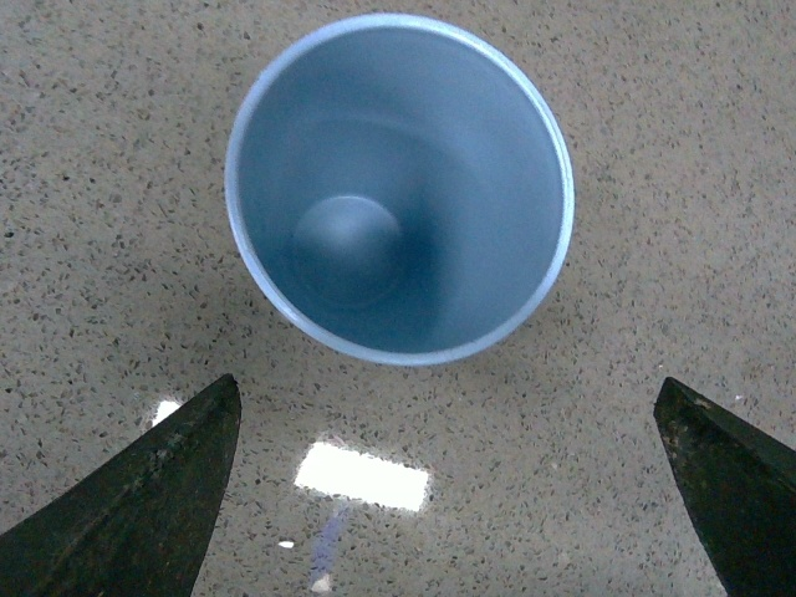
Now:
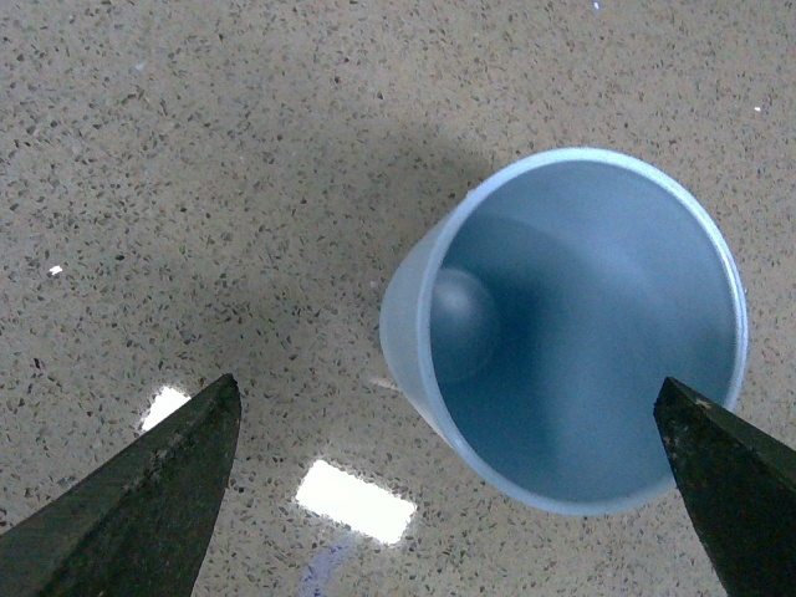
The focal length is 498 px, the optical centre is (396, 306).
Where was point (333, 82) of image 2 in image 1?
[197, 29]
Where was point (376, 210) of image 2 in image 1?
hidden
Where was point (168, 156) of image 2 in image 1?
[39, 127]
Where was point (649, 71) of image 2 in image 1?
out of view
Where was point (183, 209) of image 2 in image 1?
[65, 177]
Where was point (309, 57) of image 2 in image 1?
[166, 8]
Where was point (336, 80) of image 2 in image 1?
[199, 26]
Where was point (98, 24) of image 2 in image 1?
out of view
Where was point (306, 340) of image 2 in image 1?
[214, 285]
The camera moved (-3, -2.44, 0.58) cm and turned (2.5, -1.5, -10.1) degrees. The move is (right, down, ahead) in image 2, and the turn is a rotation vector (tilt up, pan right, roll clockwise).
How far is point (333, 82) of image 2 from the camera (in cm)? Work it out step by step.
In image 1: (197, 29)
Lens distortion: small
Without the rotation = (197, 29) rotated by (-2.5, 1.5, 10.1) degrees = (264, 31)
Parallax in x = 264 - 333 = -69 px
Pixels from centre = 264 - 396 = -132 px
Depth = (focal length × move right - pixels from centre × move ahead) / parallax = (498 × (-3) - (-132) × 0.58) / (-69) = (-1494 - (-76.56)) / (-69) = -1417.44 / (-69) = 20.5 cm
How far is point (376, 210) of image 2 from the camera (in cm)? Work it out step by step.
In image 1: hidden, so can't triangulate
Depth ≈ 20.1 cm
